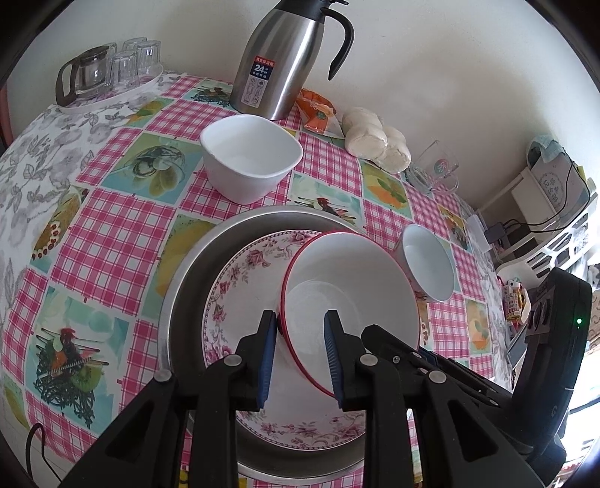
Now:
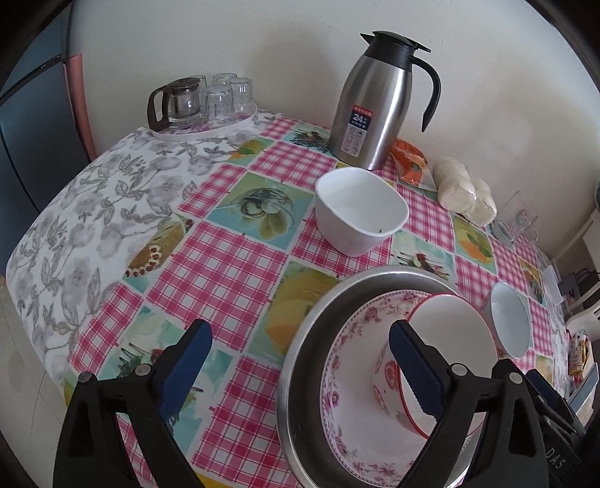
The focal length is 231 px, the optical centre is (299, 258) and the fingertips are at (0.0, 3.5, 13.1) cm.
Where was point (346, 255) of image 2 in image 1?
[238, 203]
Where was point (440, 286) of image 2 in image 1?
[337, 226]
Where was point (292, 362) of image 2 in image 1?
[168, 316]
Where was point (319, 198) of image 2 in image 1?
[204, 147]
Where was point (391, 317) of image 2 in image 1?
[282, 261]
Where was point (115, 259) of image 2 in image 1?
[23, 244]
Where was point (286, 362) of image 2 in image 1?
[162, 316]
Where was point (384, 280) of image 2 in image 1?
[269, 220]
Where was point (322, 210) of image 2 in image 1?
[209, 159]
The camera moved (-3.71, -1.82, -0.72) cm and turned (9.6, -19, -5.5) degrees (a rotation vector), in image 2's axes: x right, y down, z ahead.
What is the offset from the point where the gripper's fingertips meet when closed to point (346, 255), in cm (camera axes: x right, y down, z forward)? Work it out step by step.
In image 1: (238, 203)
Lens distortion: too large to triangulate
Estimated depth ≈ 28.2 cm
Right of the camera ≈ 5.9 cm
Down from the camera ≈ -0.4 cm
From the fingertips = (right, down, depth) - fingertips = (5.9, -0.4, 28.2) - (0.0, 3.5, 13.1) = (5.9, -3.9, 15.1) cm
Is that point where the fingertips would close? no
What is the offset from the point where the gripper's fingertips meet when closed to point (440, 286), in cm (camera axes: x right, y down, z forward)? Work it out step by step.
In image 1: (337, 226)
Lens distortion: too large to triangulate
Estimated depth ≈ 20.4 cm
Right of the camera ≈ 14.5 cm
Down from the camera ≈ 2.9 cm
From the fingertips = (right, down, depth) - fingertips = (14.5, 2.9, 20.4) - (0.0, 3.5, 13.1) = (14.5, -0.6, 7.3) cm
Is that point where the fingertips would close? no
